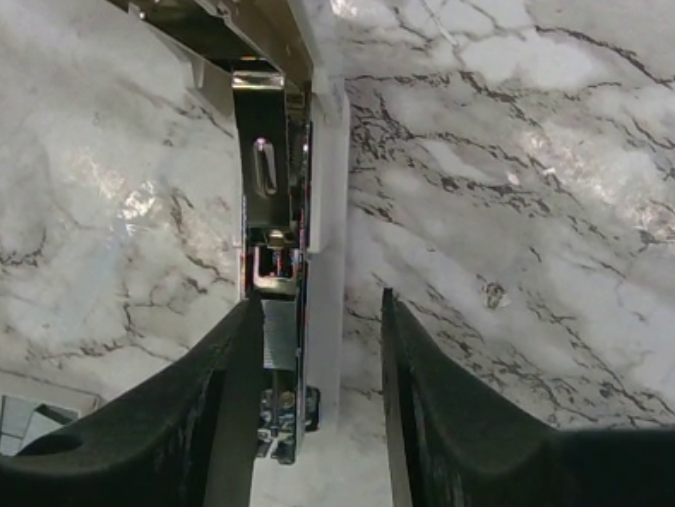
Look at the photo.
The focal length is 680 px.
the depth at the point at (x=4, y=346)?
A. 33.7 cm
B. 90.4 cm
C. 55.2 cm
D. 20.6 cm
D. 20.6 cm

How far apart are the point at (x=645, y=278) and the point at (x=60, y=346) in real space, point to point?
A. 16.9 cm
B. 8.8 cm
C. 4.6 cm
A. 16.9 cm

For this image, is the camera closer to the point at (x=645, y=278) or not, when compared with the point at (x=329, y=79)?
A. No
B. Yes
A. No

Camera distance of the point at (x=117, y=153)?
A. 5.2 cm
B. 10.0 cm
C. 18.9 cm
C. 18.9 cm

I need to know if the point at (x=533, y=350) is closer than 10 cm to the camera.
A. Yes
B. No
B. No

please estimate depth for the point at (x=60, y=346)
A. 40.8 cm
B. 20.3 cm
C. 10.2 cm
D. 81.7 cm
B. 20.3 cm

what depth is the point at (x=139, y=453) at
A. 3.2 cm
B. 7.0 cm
B. 7.0 cm

